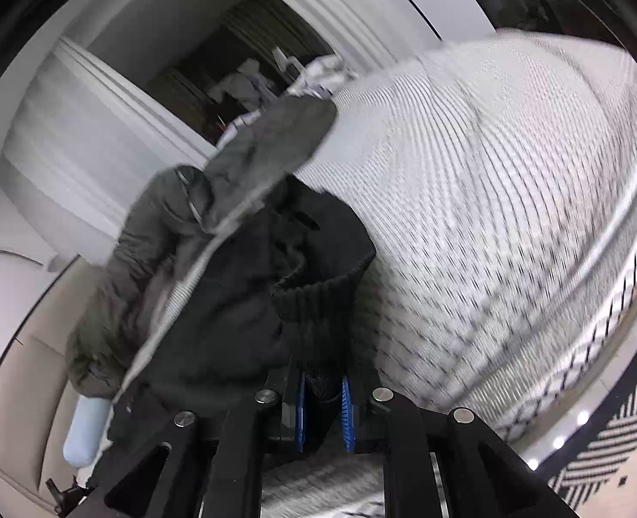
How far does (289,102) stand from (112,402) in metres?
1.42

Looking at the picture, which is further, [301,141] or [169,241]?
[169,241]

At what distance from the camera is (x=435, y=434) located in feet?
0.20

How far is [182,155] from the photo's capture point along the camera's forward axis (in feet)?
5.24

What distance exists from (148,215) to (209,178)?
0.27 metres

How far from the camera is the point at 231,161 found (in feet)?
2.94

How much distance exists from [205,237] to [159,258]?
0.828 ft

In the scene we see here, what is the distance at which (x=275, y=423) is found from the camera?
7.2 cm

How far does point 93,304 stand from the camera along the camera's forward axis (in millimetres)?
757

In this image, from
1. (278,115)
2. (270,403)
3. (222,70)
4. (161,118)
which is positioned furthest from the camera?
(222,70)

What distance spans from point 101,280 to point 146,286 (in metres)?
0.23

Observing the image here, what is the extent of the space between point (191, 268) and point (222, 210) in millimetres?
210

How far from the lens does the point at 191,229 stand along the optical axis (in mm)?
826

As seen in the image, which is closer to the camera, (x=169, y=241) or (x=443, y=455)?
(x=443, y=455)

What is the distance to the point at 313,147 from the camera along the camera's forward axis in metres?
0.58

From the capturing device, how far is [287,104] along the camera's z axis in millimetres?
898

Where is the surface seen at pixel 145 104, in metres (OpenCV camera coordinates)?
(-1.245, -1.149, 1.386)

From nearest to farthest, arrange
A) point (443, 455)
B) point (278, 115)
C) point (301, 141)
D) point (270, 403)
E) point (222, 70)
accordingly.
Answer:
point (443, 455) → point (270, 403) → point (301, 141) → point (278, 115) → point (222, 70)

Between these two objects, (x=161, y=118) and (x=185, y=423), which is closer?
(x=185, y=423)

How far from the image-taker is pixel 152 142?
151.8cm

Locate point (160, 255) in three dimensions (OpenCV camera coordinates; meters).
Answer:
(-0.601, -0.023, 0.883)

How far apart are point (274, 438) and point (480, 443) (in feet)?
0.20

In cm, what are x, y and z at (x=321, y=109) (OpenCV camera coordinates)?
(1.0, -46.9, 74.0)
